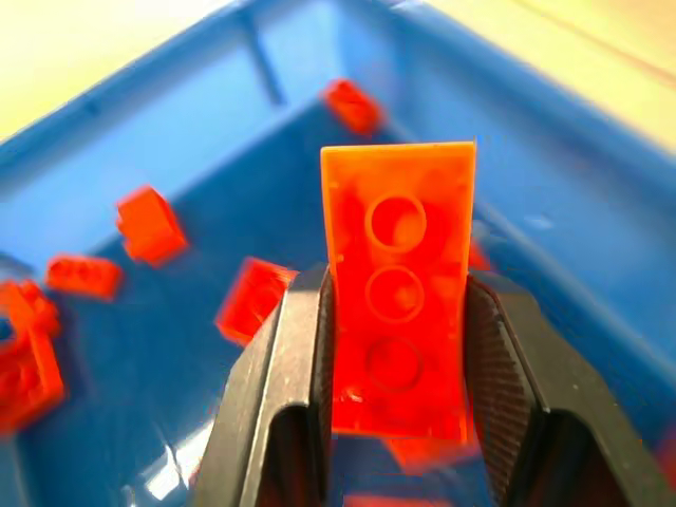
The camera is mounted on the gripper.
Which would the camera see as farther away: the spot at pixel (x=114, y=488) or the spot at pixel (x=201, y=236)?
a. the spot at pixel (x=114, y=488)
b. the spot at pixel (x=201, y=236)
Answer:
b
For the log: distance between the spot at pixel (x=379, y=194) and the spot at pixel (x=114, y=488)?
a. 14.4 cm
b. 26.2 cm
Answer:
a
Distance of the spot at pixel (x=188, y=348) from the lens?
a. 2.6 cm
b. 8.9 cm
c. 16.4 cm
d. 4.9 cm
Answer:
c
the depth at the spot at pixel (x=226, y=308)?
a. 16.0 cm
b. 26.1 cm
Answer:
a
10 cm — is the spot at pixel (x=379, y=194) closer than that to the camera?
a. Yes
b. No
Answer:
a
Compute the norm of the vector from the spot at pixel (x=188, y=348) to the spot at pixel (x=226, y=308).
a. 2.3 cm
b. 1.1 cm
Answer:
a
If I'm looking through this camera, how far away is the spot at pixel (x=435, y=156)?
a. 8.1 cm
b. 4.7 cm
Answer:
a
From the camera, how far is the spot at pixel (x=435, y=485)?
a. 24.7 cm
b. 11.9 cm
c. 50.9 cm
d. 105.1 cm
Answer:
b
